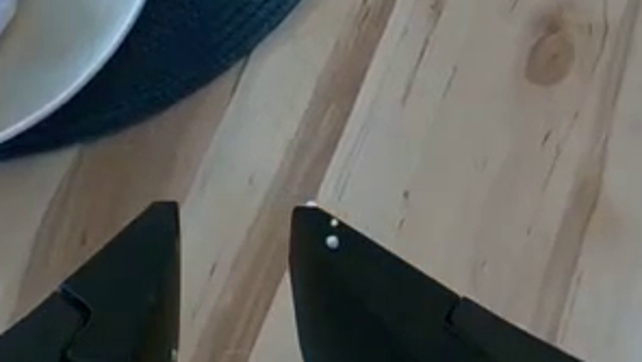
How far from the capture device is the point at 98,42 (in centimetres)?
24.7

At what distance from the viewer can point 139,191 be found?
25.5 centimetres

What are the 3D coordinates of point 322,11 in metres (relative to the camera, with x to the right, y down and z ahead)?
(0.000, -0.069, 0.286)

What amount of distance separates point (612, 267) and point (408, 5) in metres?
0.126

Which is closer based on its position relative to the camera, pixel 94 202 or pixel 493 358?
pixel 493 358

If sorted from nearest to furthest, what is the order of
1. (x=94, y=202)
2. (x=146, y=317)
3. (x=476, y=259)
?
(x=146, y=317)
(x=94, y=202)
(x=476, y=259)

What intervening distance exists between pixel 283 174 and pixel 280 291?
43 mm

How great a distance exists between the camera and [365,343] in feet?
0.266

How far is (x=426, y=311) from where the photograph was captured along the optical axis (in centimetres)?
7.7

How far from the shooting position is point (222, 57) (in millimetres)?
271

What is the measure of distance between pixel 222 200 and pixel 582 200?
139 mm

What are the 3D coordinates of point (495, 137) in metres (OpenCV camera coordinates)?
(0.066, -0.018, 0.292)

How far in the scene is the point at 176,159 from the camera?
0.854 ft

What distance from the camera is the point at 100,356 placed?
60 mm

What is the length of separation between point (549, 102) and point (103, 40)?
179 mm

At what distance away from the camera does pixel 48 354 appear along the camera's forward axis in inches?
2.33

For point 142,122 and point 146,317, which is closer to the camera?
point 146,317

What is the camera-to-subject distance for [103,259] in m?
0.081

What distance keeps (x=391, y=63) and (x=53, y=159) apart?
13.8 cm

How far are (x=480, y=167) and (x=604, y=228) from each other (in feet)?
0.169

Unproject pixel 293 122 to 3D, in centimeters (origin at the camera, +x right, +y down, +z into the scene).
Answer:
(-1.1, -2.3, 27.4)

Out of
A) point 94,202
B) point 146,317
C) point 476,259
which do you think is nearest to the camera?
point 146,317

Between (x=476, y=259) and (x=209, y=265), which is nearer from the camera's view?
(x=209, y=265)
